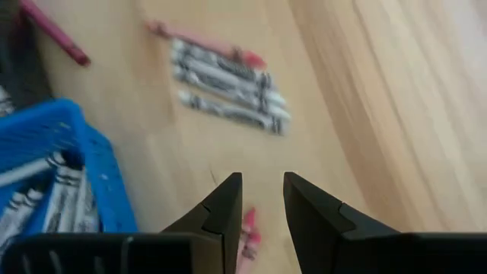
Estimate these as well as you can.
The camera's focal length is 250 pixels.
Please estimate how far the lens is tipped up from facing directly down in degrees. 8 deg
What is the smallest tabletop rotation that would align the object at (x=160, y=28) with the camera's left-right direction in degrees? 20 deg
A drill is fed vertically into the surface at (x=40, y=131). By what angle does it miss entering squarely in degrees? 80 deg
